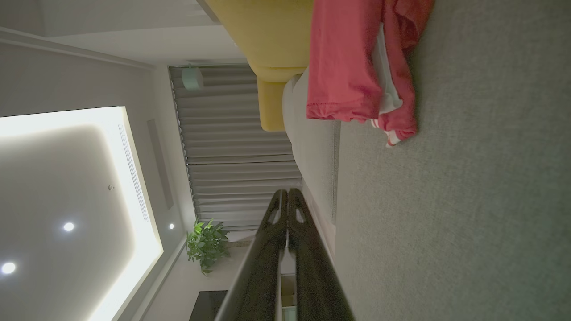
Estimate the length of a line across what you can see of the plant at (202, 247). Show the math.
True size: about 59.3 cm
Opposite edges: (187, 250), (226, 244)
Size in pixels = sqrt((226 - 187)^2 + (250 - 244)^2) = 39 px
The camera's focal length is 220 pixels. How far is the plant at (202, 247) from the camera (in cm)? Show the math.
Depth = focal length * true size / size in pixels = 220 * 59.3 / 39 = 334.5 cm
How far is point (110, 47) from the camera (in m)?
1.982
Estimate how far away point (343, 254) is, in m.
0.365
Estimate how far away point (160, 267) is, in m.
3.257
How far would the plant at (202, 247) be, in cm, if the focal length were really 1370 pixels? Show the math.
Depth = focal length * true size / size in pixels = 1370 * 59.3 / 39 = 2083.1 cm
